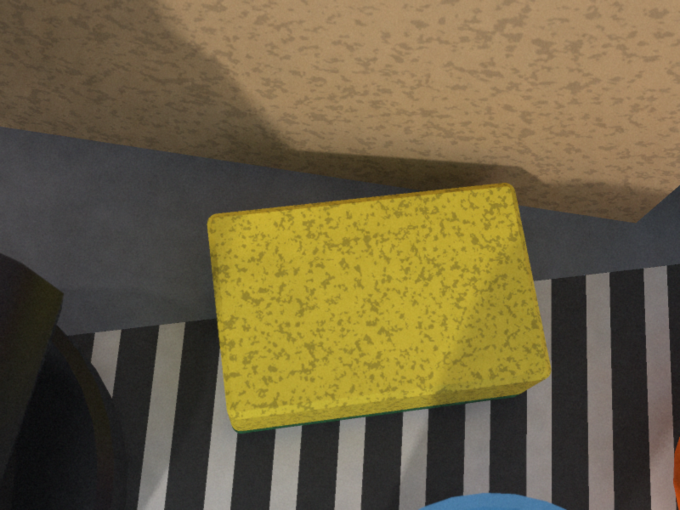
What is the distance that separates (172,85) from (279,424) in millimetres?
109

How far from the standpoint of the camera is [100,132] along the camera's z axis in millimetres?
326

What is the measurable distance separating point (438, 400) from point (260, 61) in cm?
11.7

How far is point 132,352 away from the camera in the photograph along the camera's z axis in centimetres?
31.4

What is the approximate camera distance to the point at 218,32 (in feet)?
0.822

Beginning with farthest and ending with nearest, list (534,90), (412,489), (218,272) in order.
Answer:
(412,489) > (218,272) > (534,90)

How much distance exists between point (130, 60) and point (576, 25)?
4.94 inches

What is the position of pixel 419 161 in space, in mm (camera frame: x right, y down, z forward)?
(26, -31, 313)

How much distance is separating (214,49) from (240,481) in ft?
0.448

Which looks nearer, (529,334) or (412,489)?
(529,334)

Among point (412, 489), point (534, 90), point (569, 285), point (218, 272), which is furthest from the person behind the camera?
point (569, 285)

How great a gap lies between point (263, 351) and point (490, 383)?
6.7 centimetres

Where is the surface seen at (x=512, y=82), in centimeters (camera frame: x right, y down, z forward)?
(4.6, -4.6, 25.5)

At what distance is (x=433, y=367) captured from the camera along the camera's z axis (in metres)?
0.279

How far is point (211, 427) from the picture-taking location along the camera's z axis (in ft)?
1.013

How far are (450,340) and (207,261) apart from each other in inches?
3.62

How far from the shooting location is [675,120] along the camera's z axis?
10.34 inches

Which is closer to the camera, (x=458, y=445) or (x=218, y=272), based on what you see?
(x=218, y=272)

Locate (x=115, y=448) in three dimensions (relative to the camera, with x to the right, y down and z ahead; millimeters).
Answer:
(-66, 57, 279)

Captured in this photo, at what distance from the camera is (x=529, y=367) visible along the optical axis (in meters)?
0.281

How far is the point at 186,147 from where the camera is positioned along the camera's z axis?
32.9 centimetres

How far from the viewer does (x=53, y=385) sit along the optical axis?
0.900 feet
